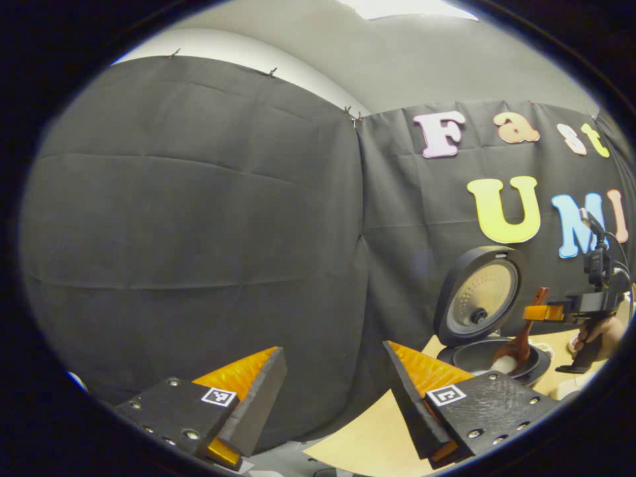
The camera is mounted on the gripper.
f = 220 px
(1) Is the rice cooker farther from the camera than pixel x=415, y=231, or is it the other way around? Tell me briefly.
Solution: It would be pixel x=415, y=231.
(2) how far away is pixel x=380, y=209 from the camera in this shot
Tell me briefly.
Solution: 99.4 centimeters or so.
